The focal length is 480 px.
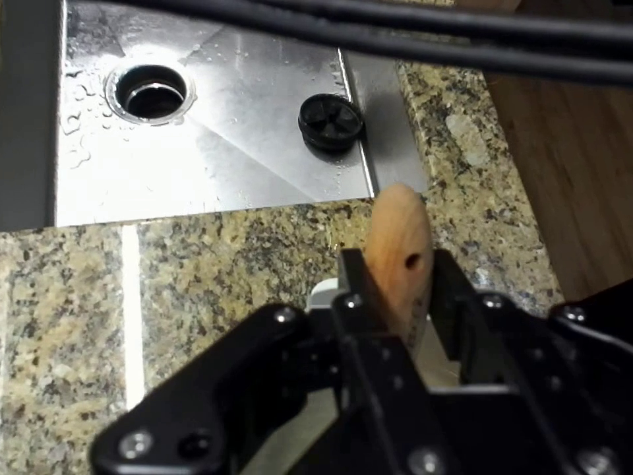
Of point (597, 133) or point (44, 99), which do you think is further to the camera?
point (597, 133)

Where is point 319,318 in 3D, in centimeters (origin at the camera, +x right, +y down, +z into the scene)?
(0.1, 2.3, 13.4)

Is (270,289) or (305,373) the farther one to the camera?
(270,289)

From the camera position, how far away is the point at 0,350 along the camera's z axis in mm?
349

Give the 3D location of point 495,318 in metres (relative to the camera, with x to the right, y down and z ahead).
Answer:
(0.044, 0.020, 0.120)

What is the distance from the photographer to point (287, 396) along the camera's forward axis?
12.6cm

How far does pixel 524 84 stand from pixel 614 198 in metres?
0.489

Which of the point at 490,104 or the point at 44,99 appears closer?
the point at 490,104

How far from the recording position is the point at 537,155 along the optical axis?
1.584 metres

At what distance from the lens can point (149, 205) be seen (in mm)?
579

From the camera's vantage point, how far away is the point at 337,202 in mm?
436

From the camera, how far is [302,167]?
631 mm

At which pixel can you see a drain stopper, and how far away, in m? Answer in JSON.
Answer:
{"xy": [332, 121], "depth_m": 0.632}

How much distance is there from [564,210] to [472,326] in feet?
5.144

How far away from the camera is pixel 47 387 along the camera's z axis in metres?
0.345

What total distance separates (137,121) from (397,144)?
334mm

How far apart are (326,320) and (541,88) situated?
183.5cm

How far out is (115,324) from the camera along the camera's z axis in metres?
0.368
